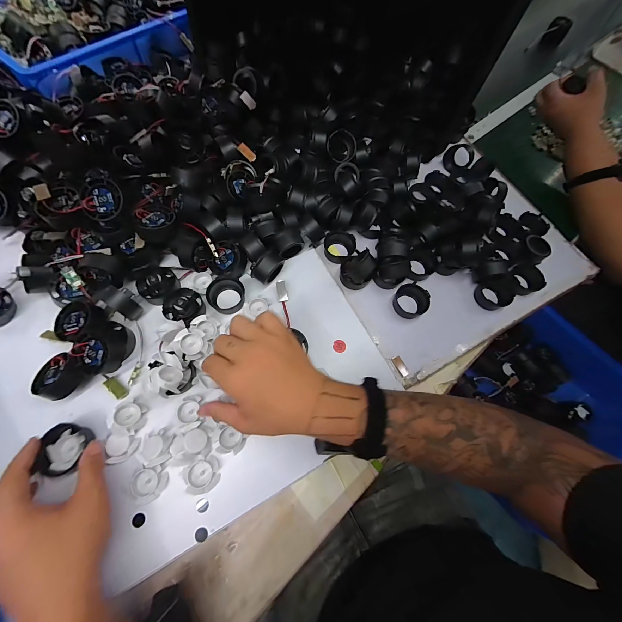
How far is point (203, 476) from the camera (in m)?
0.327
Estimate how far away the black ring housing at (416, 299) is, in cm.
45.6
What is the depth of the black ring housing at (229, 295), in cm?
41.7
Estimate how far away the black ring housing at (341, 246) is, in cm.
48.4
